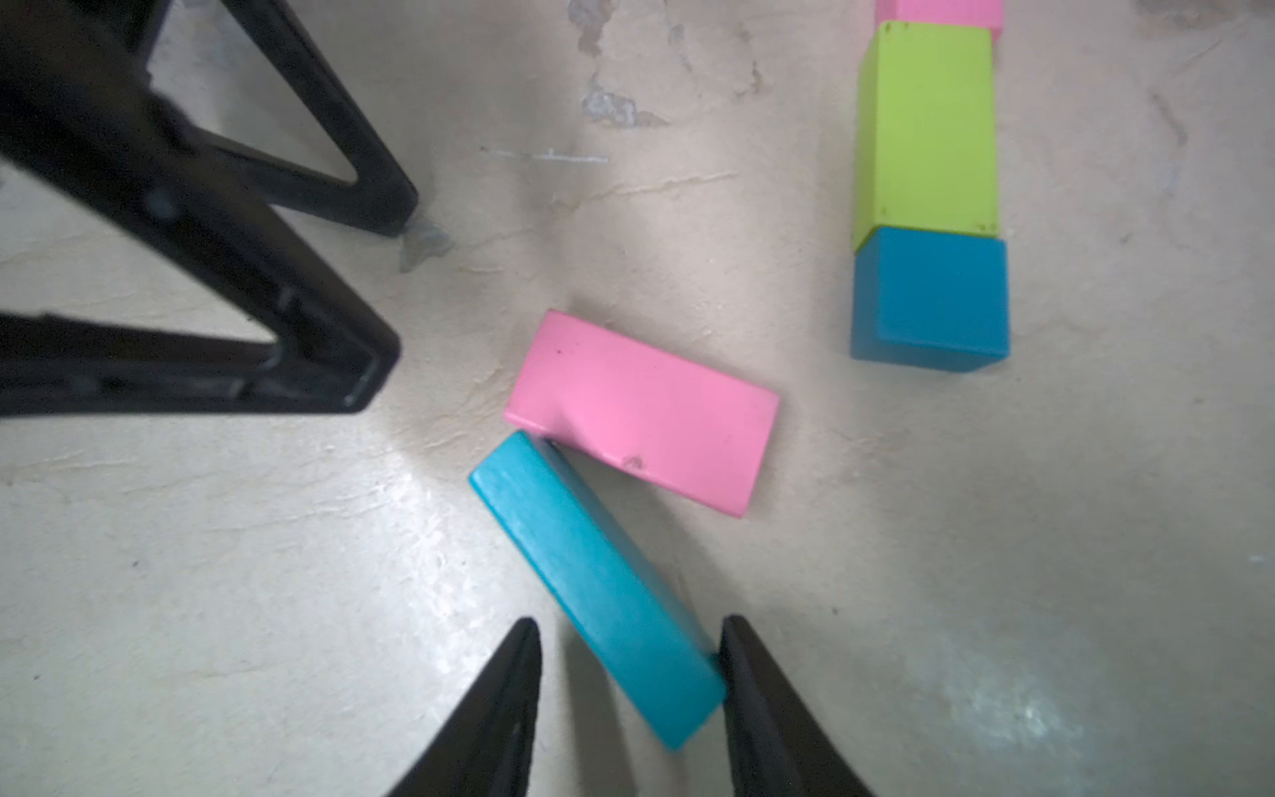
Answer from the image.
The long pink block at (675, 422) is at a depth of 0.104 metres.
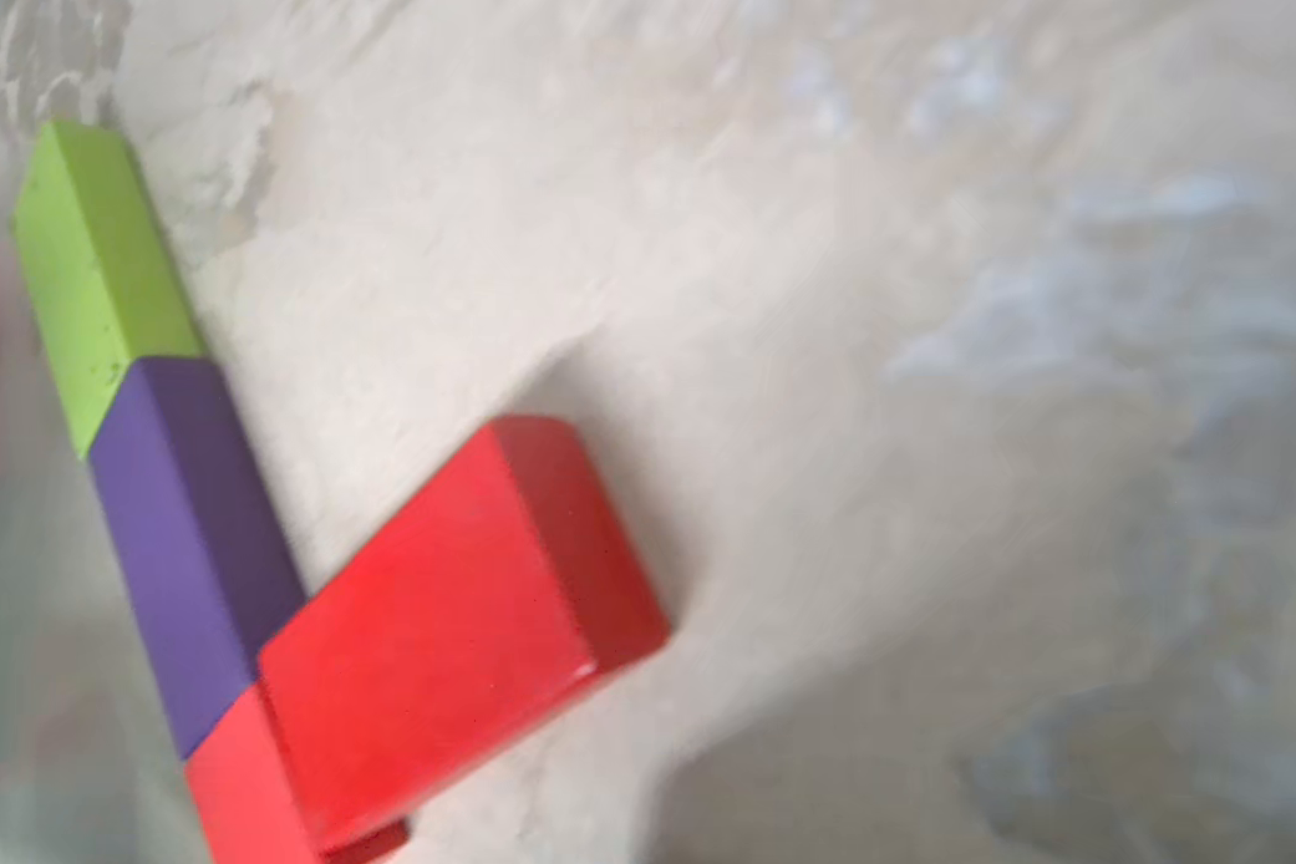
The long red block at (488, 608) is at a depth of 0.096 metres.
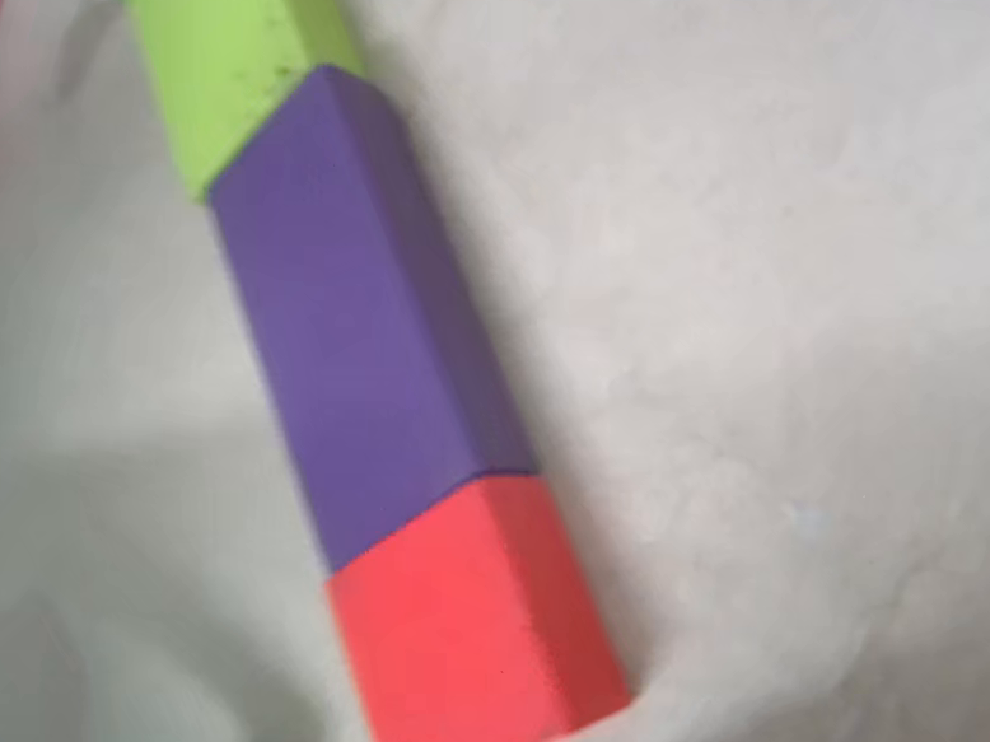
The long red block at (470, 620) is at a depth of 0.097 metres.
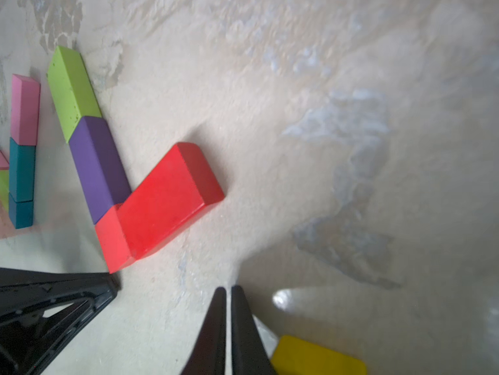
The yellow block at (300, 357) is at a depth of 0.078 metres.
